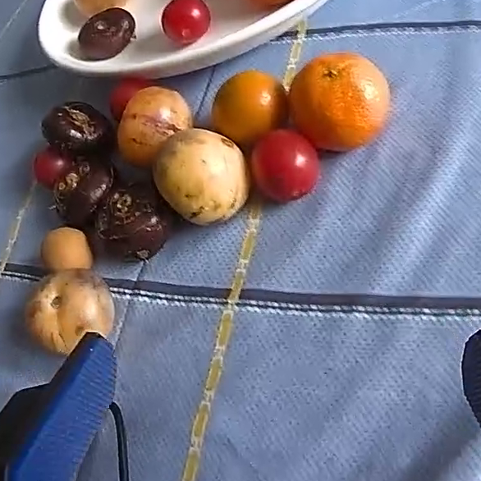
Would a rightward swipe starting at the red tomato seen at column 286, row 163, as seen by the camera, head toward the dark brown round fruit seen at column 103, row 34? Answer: No
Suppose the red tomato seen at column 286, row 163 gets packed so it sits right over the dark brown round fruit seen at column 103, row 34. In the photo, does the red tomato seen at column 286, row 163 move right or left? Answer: Left
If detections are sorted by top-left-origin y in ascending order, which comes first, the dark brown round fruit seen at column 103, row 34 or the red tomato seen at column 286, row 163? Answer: The dark brown round fruit
